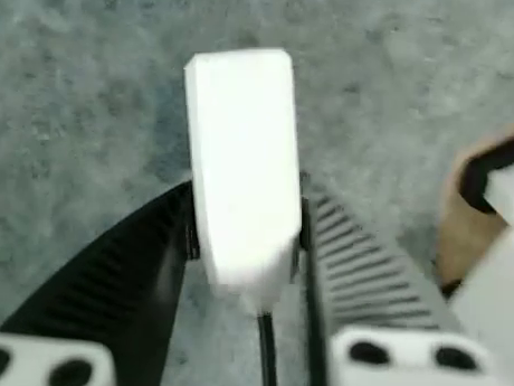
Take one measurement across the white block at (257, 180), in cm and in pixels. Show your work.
Actual size ≈ 2.3 cm
Edge pixels: (194, 185), (299, 178)
Apparent size = √((299 - 194)² + (185 - 178)²) = 105 px
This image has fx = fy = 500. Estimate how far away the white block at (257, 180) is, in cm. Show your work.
Distance from the camera = focal length × actual size / apparent size = 500 × 2.3 / 105 = 11.0 cm
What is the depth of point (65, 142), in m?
0.139
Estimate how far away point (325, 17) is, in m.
0.127
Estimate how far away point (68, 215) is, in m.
0.151
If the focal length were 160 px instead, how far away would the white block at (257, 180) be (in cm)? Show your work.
Distance from the camera = focal length × actual size / apparent size = 160 × 2.3 / 105 = 3.5 cm
